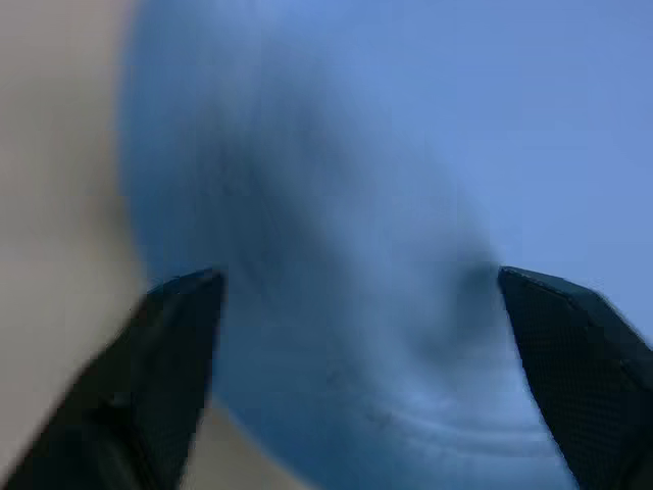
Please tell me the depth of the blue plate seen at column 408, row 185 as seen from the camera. The camera is 10.3 centimetres from the blue plate seen at column 408, row 185.
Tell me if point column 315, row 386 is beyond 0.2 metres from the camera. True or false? False
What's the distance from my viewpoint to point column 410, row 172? I'd estimate 10.3 centimetres.
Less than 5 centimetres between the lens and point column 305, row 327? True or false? False
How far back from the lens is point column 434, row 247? The camera is 10.3 centimetres from point column 434, row 247.
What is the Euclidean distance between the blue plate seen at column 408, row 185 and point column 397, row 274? ~2.3 centimetres
